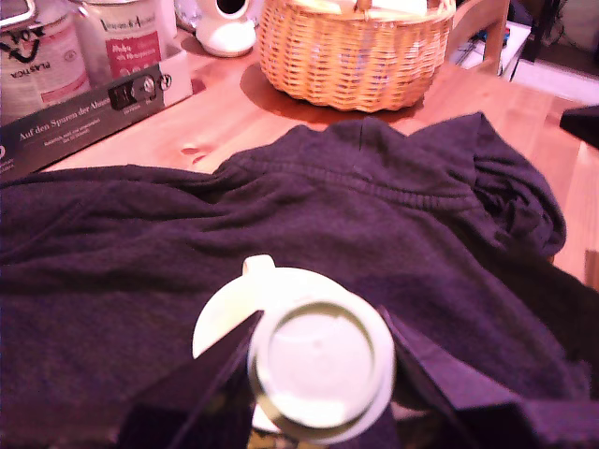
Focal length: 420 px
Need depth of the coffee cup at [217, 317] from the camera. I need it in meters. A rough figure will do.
0.20 m

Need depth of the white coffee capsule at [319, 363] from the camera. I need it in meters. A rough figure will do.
0.10 m

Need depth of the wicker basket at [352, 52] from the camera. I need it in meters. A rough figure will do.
0.44 m

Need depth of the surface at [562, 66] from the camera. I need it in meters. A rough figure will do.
2.67 m

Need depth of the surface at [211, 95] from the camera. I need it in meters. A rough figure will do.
0.52 m

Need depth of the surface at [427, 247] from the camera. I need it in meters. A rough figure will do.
0.31 m

